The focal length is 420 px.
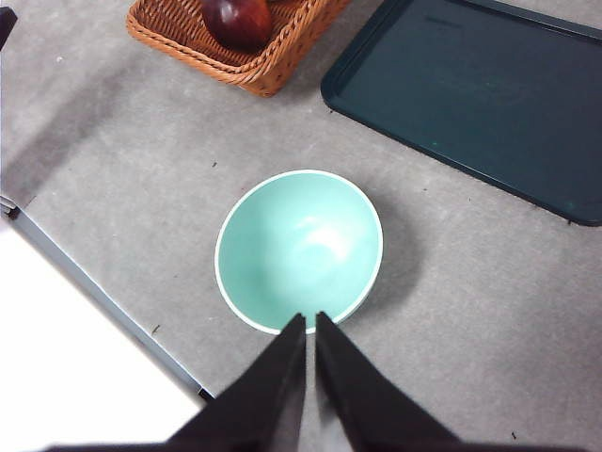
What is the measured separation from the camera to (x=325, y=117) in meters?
0.396

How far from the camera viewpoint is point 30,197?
0.454 meters

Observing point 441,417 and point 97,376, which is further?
point 97,376

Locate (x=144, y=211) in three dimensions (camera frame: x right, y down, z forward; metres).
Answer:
(-0.157, -0.013, 0.407)

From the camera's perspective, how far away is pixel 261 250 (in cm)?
34.1

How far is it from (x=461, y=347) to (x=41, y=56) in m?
0.599

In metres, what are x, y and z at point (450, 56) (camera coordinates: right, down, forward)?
(0.127, -0.151, 0.382)

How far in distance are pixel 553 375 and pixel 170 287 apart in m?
0.294

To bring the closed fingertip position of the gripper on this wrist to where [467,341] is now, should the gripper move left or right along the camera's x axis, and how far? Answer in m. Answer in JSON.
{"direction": "right", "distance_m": 0.108}

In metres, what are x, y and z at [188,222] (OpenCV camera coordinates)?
(-0.110, -0.002, 0.389)

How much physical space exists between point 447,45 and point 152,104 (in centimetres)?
30.5

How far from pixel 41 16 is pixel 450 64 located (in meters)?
0.559

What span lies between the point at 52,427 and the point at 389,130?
14.59 inches

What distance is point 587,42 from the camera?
1.153 feet

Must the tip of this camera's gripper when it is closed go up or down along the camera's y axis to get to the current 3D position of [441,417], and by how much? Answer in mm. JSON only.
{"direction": "down", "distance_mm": 96}

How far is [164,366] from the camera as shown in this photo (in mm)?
342

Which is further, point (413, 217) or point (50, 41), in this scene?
point (50, 41)

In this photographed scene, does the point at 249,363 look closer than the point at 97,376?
Yes

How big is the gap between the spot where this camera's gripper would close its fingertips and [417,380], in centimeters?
19.7

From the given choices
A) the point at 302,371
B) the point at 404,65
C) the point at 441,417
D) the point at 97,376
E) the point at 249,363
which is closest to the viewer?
the point at 302,371

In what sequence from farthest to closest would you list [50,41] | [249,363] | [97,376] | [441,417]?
[50,41]
[97,376]
[249,363]
[441,417]

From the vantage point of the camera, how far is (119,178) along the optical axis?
1.416ft

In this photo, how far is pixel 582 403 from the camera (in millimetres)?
261

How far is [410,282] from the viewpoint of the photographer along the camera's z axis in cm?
31.7

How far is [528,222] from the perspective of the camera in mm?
311

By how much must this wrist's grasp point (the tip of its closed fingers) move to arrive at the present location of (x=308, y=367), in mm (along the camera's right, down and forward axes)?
(-1, 75, 188)

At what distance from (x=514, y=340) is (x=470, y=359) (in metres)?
0.031
